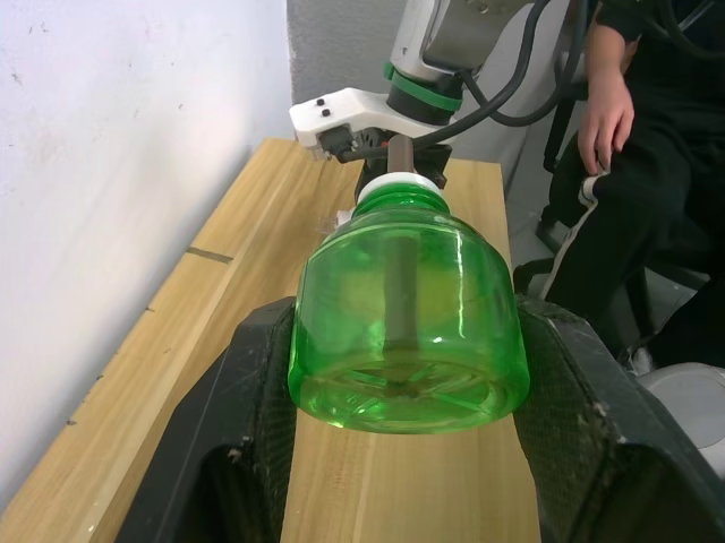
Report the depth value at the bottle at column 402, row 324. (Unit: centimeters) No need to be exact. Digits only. 7
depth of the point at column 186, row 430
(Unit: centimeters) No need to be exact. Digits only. 6
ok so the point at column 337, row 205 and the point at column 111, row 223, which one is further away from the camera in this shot point at column 337, row 205
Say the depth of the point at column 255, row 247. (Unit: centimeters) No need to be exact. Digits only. 41
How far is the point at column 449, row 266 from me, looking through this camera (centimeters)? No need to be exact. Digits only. 8
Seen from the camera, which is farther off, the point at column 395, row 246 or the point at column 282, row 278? point at column 282, row 278
